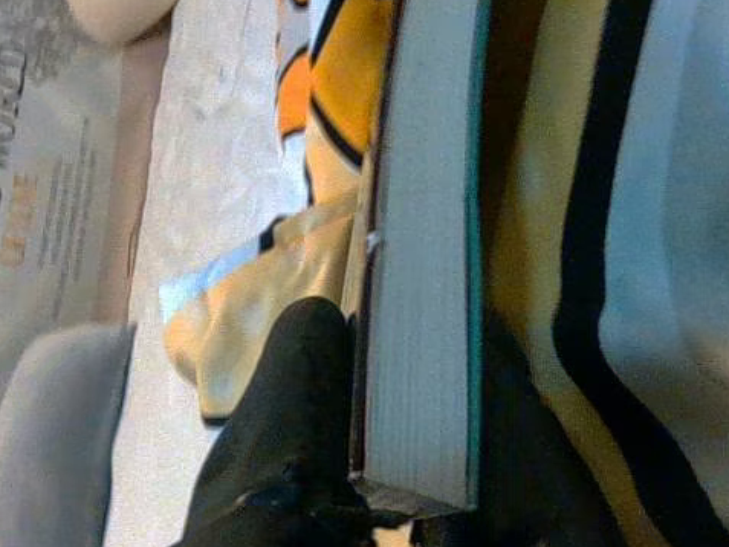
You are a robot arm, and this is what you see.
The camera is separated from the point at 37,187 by 106cm.
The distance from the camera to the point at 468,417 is 6cm.
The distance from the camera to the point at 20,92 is 112cm.
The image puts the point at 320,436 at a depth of 6cm.
